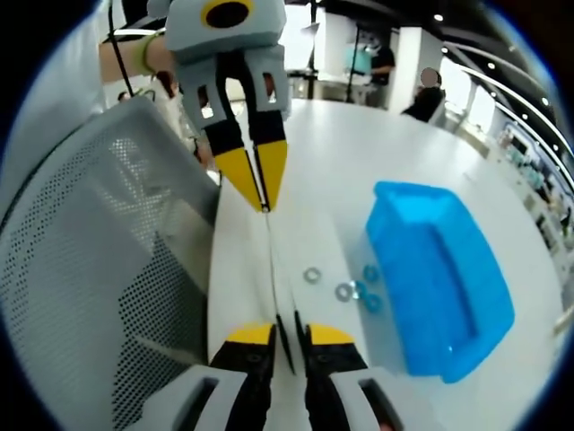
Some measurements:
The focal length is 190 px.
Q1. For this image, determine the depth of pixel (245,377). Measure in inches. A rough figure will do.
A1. 2 inches

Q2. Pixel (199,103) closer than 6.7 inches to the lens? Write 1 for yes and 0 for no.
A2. 1

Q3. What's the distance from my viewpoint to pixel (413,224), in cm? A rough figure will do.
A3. 19 centimeters

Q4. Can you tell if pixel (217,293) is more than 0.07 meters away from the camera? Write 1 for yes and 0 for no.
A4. 1

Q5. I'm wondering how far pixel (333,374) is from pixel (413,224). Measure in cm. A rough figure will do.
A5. 19 centimeters

